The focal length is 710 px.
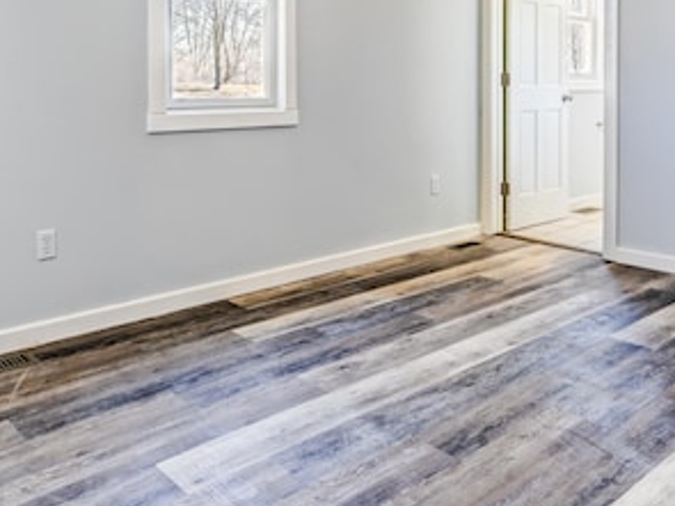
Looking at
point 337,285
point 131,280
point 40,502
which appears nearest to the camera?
point 40,502

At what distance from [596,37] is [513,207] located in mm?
2267

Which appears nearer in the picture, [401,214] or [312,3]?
[312,3]

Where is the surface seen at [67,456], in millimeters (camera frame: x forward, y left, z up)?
(2202, 807, -596)

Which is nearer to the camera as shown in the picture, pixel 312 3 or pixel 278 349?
pixel 278 349

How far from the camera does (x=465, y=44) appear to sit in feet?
15.8

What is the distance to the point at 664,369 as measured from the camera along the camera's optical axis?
112 inches

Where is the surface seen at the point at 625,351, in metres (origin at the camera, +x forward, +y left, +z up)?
(3.03, -1.18, -0.39)

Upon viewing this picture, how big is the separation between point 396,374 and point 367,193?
5.80 ft

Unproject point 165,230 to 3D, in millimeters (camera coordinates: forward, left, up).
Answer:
(3430, 829, 120)

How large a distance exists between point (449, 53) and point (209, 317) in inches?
97.6

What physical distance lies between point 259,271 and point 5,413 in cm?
162

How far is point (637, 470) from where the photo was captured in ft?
7.03

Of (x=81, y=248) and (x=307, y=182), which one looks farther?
(x=307, y=182)

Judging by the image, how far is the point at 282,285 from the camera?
395cm

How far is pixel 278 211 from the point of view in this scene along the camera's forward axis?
3895 mm

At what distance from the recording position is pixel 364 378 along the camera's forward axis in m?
2.74

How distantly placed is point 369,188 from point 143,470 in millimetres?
2561

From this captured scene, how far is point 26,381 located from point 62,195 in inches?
31.0

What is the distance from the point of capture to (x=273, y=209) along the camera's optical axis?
12.7 ft

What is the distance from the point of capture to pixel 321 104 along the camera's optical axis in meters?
3.99

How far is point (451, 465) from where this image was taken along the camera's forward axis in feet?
7.11

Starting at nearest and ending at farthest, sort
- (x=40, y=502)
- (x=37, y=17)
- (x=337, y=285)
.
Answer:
(x=40, y=502)
(x=37, y=17)
(x=337, y=285)
